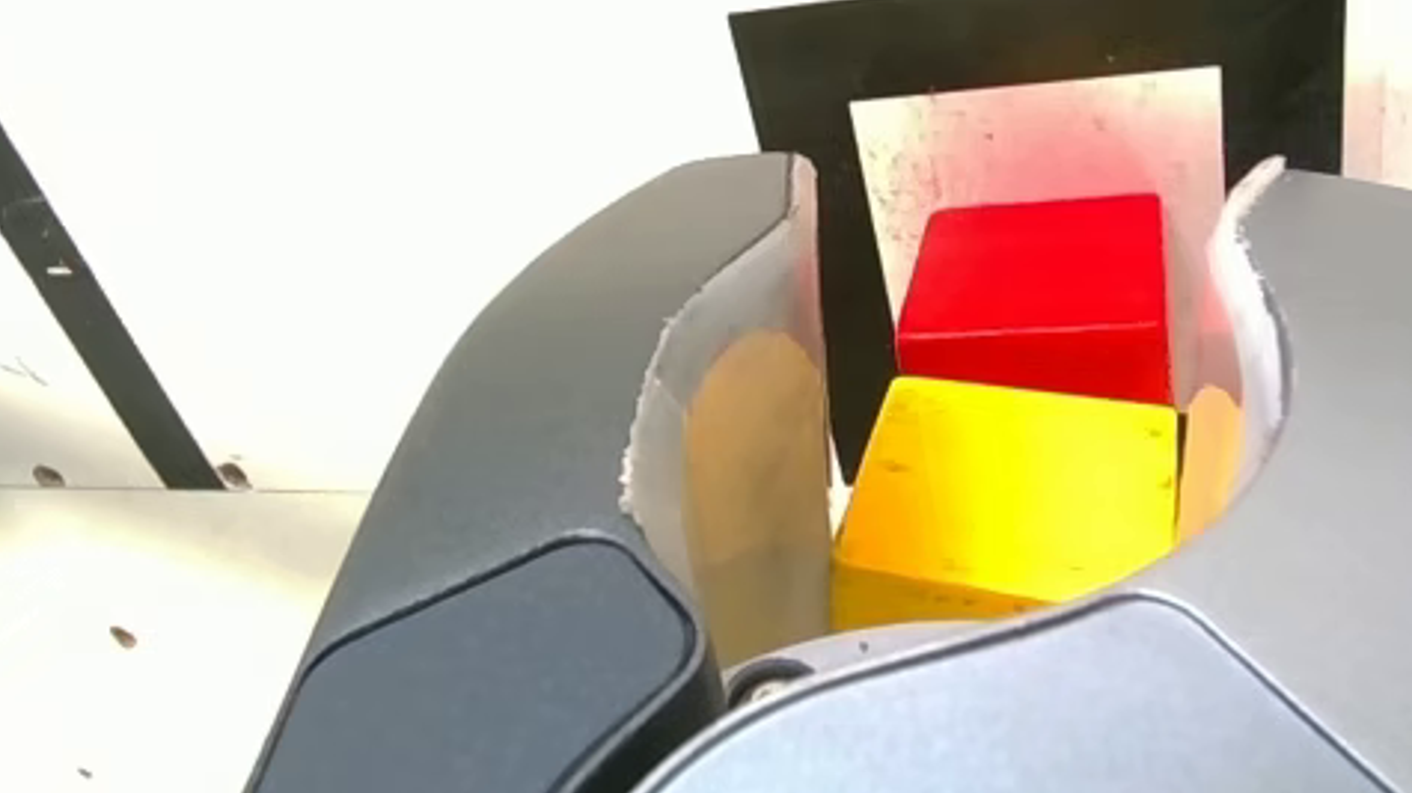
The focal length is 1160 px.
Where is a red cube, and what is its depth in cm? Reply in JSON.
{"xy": [1038, 298], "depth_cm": 17.9}
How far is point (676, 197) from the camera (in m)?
0.105
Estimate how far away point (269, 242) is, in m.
0.251
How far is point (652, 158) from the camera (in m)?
0.217
